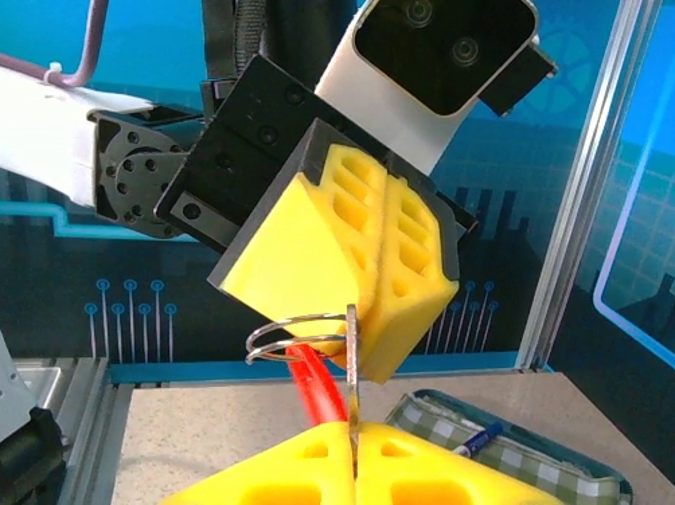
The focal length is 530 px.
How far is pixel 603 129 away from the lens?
80.0 centimetres

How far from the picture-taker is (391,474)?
0.232 feet

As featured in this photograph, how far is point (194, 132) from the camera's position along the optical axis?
291mm

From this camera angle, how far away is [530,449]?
27.66 inches

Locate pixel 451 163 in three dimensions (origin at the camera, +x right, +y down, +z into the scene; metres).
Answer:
(0.173, -0.136, 0.797)

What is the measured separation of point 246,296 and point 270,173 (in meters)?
0.065

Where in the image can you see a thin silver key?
(351, 370)

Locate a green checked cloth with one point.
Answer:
(534,477)

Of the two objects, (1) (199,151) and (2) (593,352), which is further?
(2) (593,352)

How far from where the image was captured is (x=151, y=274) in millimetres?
761

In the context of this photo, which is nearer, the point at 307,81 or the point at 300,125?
the point at 300,125

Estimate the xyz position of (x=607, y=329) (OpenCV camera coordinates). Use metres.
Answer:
(0.426, 0.122, 0.818)

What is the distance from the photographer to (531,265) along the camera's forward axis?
2.986 feet

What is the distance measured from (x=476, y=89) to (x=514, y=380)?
2.605 ft

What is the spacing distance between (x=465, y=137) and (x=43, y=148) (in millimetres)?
618

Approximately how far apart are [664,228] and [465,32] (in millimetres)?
701

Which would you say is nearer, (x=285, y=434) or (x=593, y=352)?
(x=285, y=434)

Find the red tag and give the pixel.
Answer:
[311,387]

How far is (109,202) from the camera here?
0.924 ft

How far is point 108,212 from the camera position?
0.285 metres
